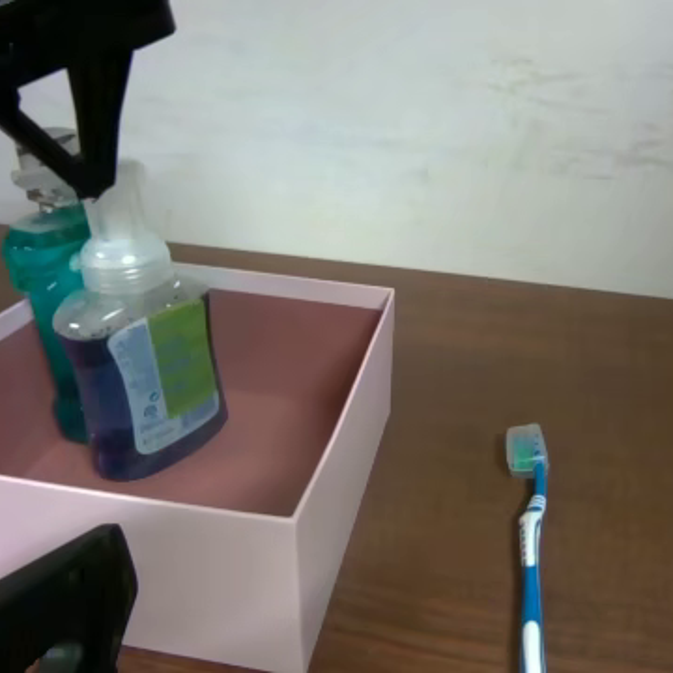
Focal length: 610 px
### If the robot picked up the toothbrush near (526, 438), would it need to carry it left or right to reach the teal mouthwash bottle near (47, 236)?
Left

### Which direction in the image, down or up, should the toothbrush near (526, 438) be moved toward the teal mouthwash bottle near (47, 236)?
Up

